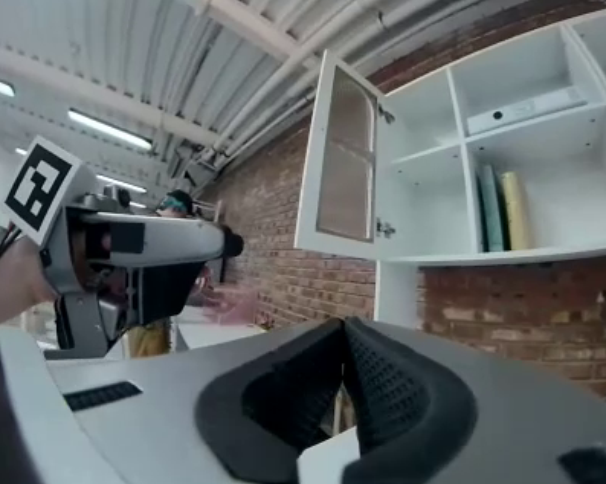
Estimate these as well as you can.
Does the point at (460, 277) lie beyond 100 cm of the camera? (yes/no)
no
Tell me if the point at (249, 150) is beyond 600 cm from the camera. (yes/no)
no
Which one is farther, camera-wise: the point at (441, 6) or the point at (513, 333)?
the point at (441, 6)
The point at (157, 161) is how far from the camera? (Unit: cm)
398.1 cm
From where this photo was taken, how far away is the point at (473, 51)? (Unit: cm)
71.4 cm
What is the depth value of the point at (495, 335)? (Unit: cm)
62.7 cm
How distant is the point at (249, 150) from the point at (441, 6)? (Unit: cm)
262.3 cm
